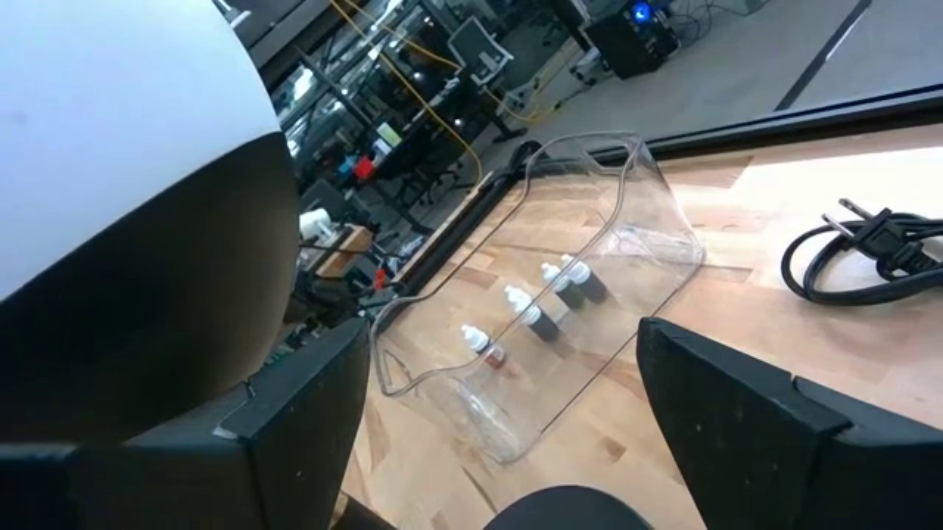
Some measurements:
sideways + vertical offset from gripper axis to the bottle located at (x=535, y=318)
right: 1.9in; down: 5.5in
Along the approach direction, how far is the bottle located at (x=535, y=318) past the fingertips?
~11.3in
